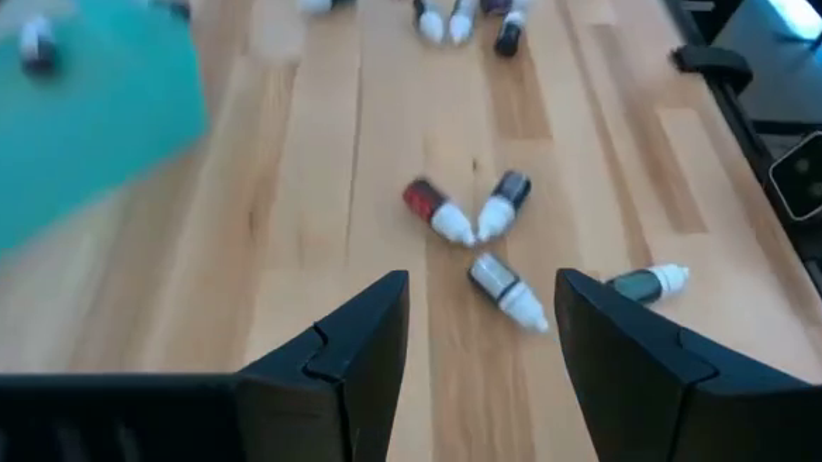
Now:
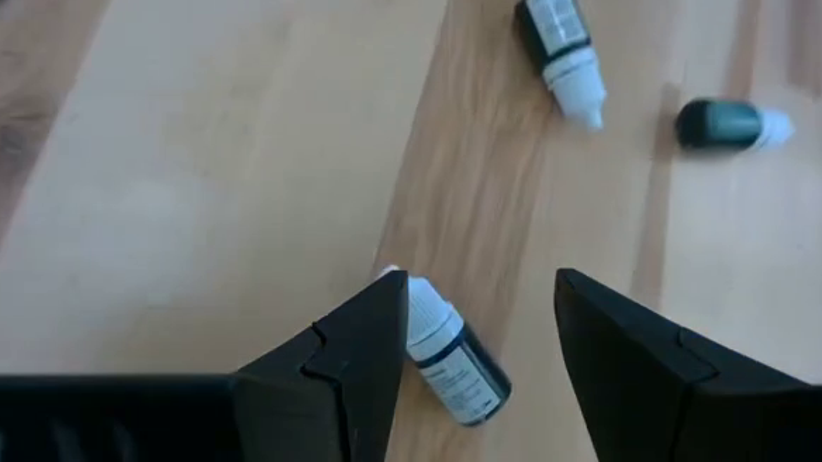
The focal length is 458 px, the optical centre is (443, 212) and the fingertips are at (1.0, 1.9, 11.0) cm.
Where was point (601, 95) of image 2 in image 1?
[540, 307]
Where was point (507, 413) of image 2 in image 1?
out of view
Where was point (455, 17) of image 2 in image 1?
[434, 293]
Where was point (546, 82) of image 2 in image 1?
[503, 311]
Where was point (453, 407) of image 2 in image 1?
out of view
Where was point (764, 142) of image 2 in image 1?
[668, 291]
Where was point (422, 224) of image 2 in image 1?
[458, 439]
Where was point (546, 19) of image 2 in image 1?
[486, 277]
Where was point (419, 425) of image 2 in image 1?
out of view
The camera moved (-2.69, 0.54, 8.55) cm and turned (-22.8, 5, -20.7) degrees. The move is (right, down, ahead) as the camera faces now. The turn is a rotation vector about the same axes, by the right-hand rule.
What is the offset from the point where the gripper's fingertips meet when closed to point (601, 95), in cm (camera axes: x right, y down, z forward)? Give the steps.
In image 1: (540, 307)
Lens distortion: small
Without the rotation = (540, 307) rotated by (22.8, -5, 20.7) degrees = (492, 147)
Shift in x = 492 - 601 = -109 px
Pixels from centre = 492 - 443 = 49 px
Depth = (focal length × move right - pixels from centre × move ahead) / shift = (458 × (-2.69) - 49 × 8.55) / (-109) = (-1232.02 - 418.95) / (-109) = -1650.97 / (-109) = 15.1 cm
Right of the camera = (x - centre x) × depth / focal length = (601 - 443) × 15.1 / 458 = 5.2 cm
Down from the camera = (y - centre y) × depth / focal length = (95 - 212) × 15.1 / 458 = -3.9 cm
From the fingertips = (right, down, depth) - fingertips = (5.2, -3.9, 15.1) - (1.0, 1.9, 11.0) = (4.2, -5.8, 4.1) cm
Between the fingers? no
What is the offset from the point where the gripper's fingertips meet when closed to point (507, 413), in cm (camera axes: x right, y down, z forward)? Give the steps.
In image 1: out of view, so can't triangulate
Estimated depth ≈ 14.3 cm
Right of the camera = (x - centre x) × depth / focal length = (507 - 443) × 14.3 / 458 = 2.0 cm
Down from the camera = (y - centre y) × depth / focal length = (413 - 212) × 14.3 / 458 = 6.3 cm
From the fingertips = (right, down, depth) - fingertips = (2.0, 6.3, 14.3) - (1.0, 1.9, 11.0) = (1.0, 4.4, 3.3) cm
Between the fingers? no
